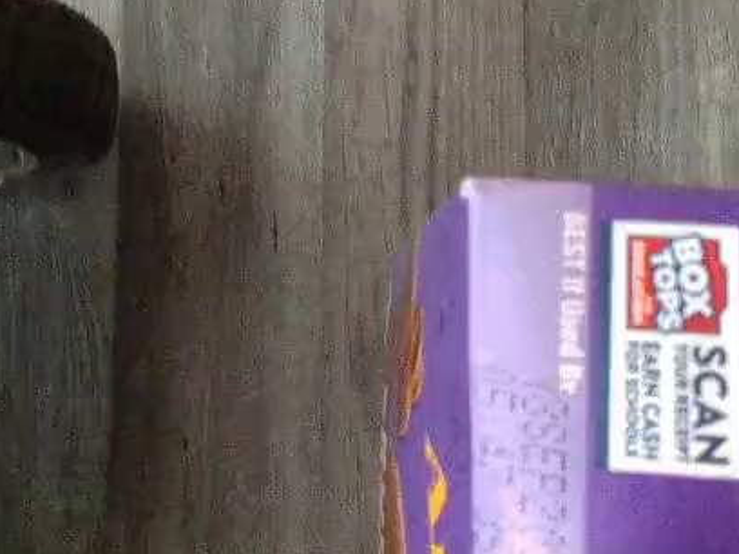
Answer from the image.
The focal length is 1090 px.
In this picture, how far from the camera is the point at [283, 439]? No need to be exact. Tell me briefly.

I'd estimate 549 millimetres.

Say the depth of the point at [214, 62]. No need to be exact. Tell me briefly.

That's 573 millimetres.

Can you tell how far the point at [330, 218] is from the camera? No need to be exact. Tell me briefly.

Its depth is about 557 millimetres.

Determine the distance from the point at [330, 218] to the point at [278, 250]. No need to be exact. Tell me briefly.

That's roughly 32 millimetres.

